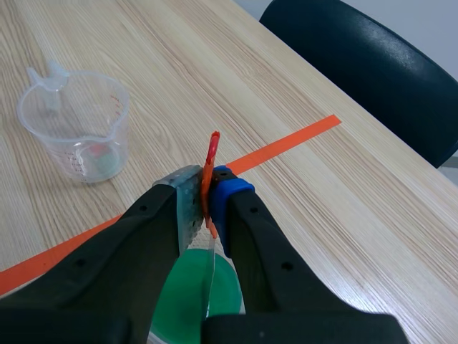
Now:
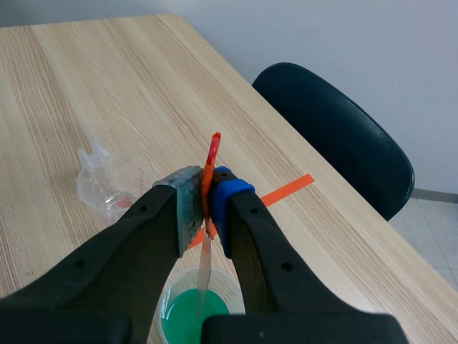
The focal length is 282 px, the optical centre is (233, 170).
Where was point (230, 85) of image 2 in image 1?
[233, 20]
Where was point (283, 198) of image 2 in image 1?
[304, 142]
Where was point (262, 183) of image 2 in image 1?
[277, 124]
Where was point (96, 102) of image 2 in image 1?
[68, 36]
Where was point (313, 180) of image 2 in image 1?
[339, 121]
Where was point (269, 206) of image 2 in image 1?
[286, 151]
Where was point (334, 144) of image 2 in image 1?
[363, 82]
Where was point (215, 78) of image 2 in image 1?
[215, 13]
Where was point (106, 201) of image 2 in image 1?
[76, 144]
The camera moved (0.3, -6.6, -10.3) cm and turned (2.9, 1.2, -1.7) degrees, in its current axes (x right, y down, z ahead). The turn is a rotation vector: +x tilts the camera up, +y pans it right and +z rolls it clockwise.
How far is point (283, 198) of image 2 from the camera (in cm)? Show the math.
Match in image 1: (304, 142)
Lens distortion: small
Without the rotation = (304, 142) rotated by (-2.9, -1.2, 1.7) degrees = (298, 158)
Shift in y = 158 - 198 = -40 px
Pixels from centre = 158 - 170 = -12 px
Depth = (focal length * move down - pixels from centre * move ahead) / shift = (282 * (-6.6) - (-12) * (-10.3)) / (-40) = (-1861.2 - 123.6) / (-40) = -1984.8 / (-40) = 49.6 cm
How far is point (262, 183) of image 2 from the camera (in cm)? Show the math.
Match in image 1: (277, 124)
Lens distortion: small
Without the rotation = (277, 124) rotated by (-2.9, -1.2, 1.7) degrees = (272, 140)
Shift in y = 140 - 183 = -43 px
Pixels from centre = 140 - 170 = -30 px
Depth = (focal length * move down - pixels from centre * move ahead) / shift = (282 * (-6.6) - (-30) * (-10.3)) / (-43) = (-1861.2 - 309) / (-43) = -2170.2 / (-43) = 50.5 cm
